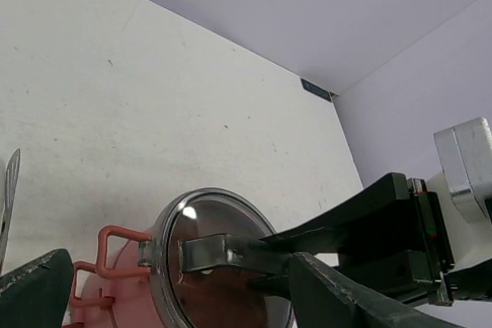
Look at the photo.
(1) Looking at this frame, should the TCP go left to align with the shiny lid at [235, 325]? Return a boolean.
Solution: false
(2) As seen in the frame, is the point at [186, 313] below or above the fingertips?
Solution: The point at [186, 313] appears below the fingertips in the frame.
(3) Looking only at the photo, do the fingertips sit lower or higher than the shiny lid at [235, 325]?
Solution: The fingertips are higher in the photo.
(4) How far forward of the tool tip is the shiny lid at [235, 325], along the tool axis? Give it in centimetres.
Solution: The shiny lid at [235, 325]: 4.2 centimetres.
